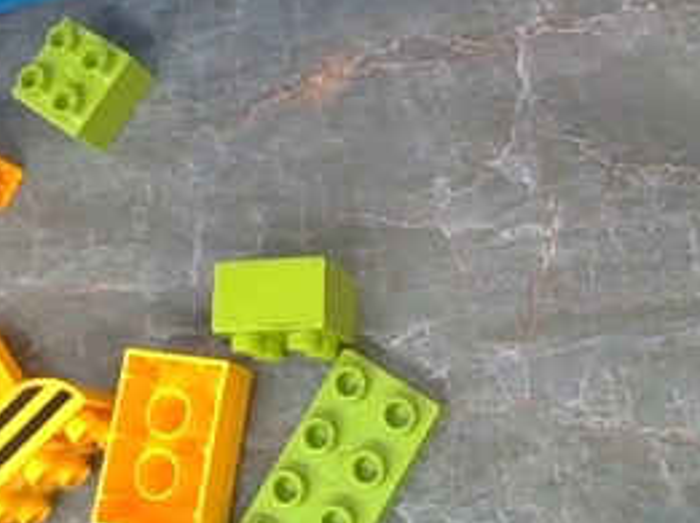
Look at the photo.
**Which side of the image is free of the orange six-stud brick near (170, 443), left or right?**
right

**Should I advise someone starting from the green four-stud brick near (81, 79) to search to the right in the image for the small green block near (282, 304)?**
yes

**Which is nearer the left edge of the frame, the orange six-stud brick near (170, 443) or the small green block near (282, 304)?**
the orange six-stud brick

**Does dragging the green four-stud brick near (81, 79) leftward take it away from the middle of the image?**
yes

